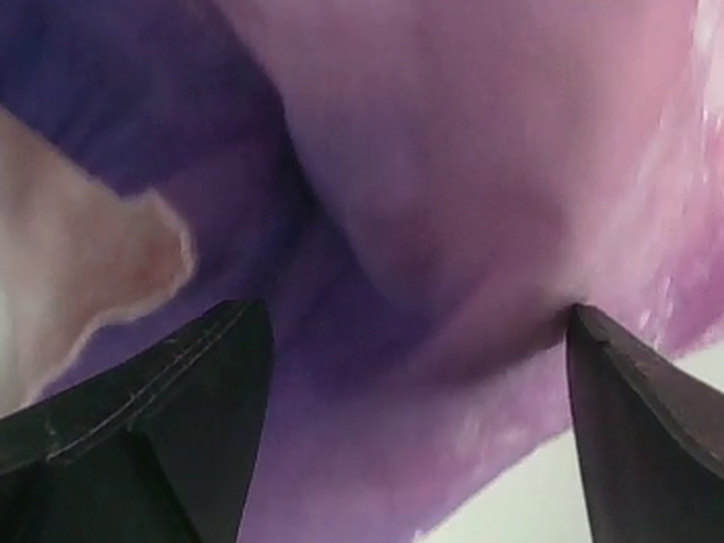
the spot at pixel 216,348 camera depth (mm) ... 120
farther from lens, the spot at pixel 465,210 or the spot at pixel 200,159 ... spot at pixel 200,159
nearer of the spot at pixel 665,533 and the spot at pixel 537,56 ... spot at pixel 665,533
3D distance between the spot at pixel 465,210 and the spot at pixel 216,348 (mm) ... 47
the spot at pixel 305,77 depth estimate (mm) ... 131
